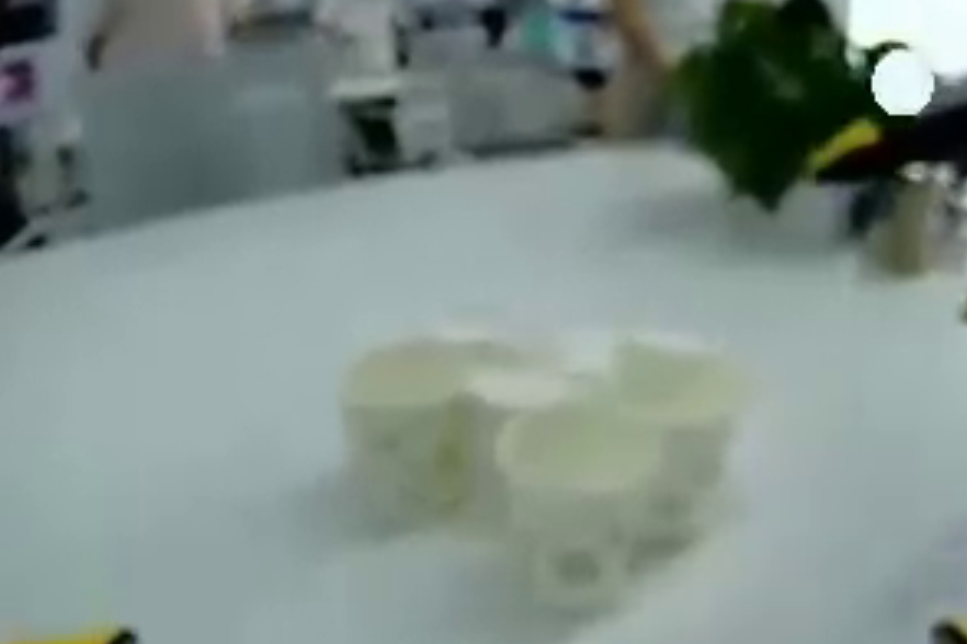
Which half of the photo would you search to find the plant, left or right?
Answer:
right
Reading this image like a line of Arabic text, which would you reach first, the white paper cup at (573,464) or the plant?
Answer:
the plant
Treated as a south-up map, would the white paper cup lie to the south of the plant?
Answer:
no
